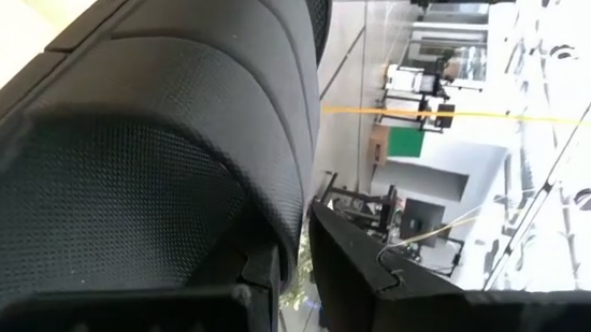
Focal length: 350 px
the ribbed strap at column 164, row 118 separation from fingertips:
5.5 centimetres.
